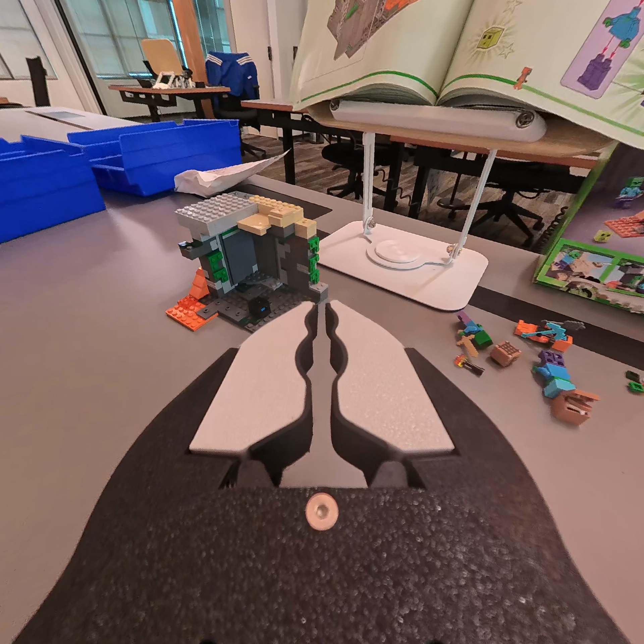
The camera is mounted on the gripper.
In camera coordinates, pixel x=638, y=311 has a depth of 30 cm.
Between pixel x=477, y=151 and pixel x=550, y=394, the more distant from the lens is pixel x=477, y=151.
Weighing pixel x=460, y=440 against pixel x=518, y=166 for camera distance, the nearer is pixel x=460, y=440.
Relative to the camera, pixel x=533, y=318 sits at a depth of 30 cm.
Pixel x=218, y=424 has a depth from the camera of 7 cm.
